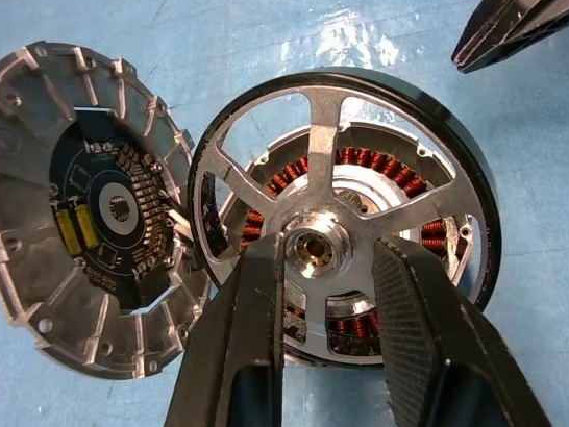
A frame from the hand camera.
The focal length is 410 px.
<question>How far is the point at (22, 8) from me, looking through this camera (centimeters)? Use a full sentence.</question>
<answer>The point at (22, 8) sits 34.7 cm from the camera.</answer>
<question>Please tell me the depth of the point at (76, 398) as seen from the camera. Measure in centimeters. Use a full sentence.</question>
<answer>The point at (76, 398) has a depth from the camera of 18.7 cm.</answer>
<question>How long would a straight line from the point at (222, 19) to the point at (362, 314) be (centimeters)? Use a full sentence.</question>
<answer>Measured point to point, the point at (222, 19) and the point at (362, 314) are 22.5 cm apart.</answer>
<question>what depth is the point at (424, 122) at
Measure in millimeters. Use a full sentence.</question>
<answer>Relative to the camera, the point at (424, 122) sits at a depth of 92 mm.</answer>
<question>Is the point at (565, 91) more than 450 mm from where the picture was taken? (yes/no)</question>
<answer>no</answer>
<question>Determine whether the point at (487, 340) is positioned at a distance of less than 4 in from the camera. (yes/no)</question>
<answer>yes</answer>
